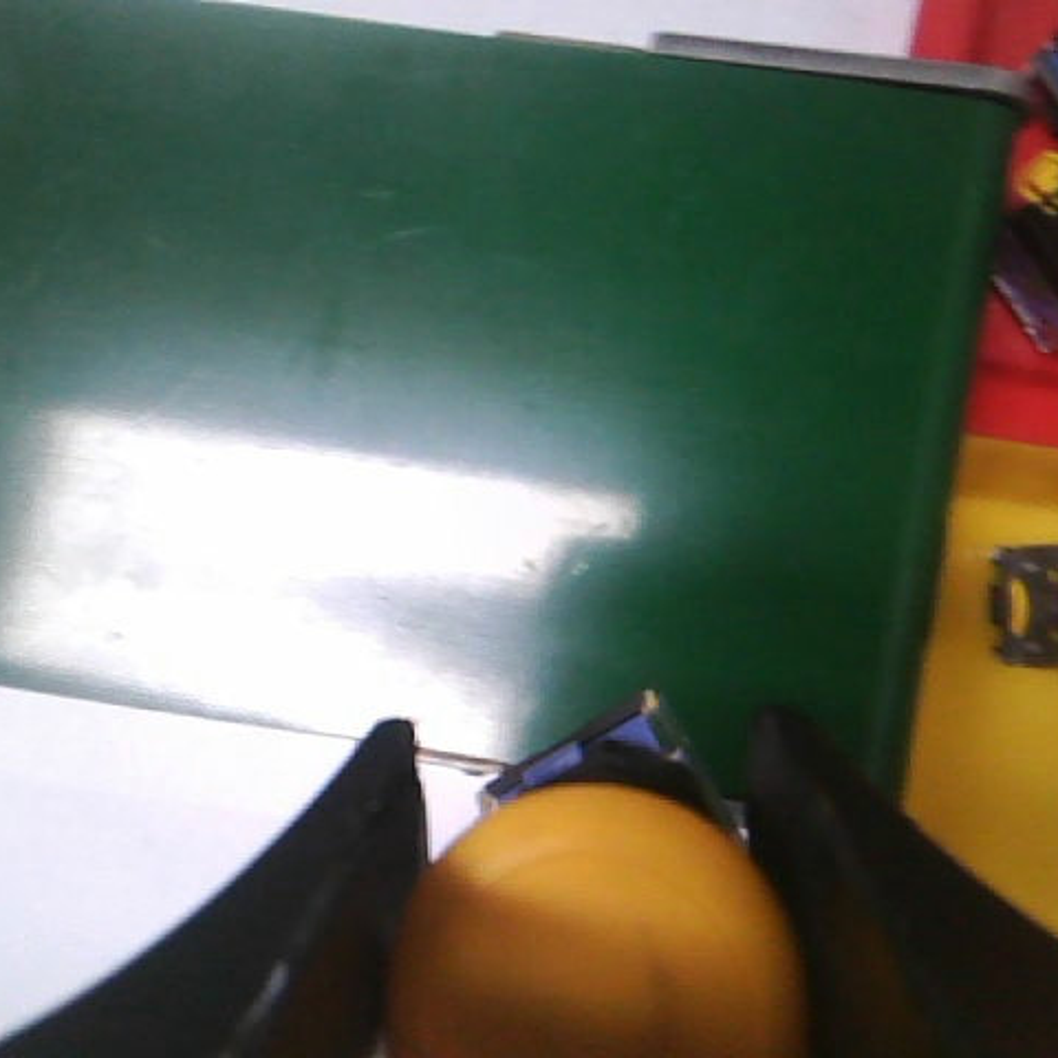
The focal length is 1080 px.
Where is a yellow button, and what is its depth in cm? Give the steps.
Location: (596, 924)
Endpoints: (404, 921), (785, 921)
Size in pixels = 785 - 404 = 381 px
Actual size ≈ 3.2 cm
Depth = focal length · actual size / size in pixels = 1080 · 3.2 / 381 = 9.1 cm
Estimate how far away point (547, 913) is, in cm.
8.5
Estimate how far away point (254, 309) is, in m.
0.229
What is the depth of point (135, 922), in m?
0.292
